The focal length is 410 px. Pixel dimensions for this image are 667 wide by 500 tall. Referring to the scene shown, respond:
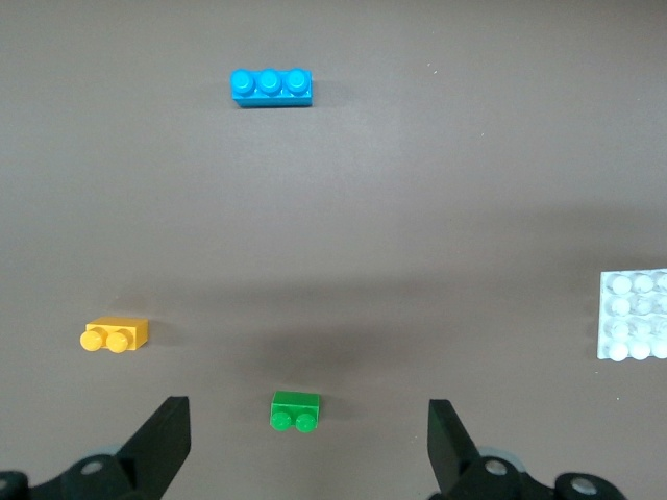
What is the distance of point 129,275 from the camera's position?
1.757 feet

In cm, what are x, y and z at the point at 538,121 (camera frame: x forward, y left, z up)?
(52.7, -26.5, 17.5)

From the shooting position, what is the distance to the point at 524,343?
1.869 feet

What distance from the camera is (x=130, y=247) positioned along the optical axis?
531mm

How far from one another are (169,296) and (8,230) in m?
0.221

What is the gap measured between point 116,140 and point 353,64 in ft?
1.042

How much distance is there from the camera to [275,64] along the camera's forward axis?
0.506 m

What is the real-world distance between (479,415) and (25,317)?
25.37 inches

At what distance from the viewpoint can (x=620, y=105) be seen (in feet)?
1.732

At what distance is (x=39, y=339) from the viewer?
0.543m

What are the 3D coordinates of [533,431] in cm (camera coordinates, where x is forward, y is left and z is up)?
(58.8, -28.8, -26.1)

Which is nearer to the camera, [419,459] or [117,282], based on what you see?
[117,282]

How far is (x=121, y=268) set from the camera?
53.4 cm

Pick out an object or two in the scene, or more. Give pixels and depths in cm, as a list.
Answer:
- block (116, 333): 49.4 cm

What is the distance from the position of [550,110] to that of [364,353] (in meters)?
0.408

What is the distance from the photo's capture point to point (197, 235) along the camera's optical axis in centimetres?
53.2

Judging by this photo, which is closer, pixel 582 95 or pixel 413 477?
pixel 582 95

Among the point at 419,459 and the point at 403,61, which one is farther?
the point at 419,459
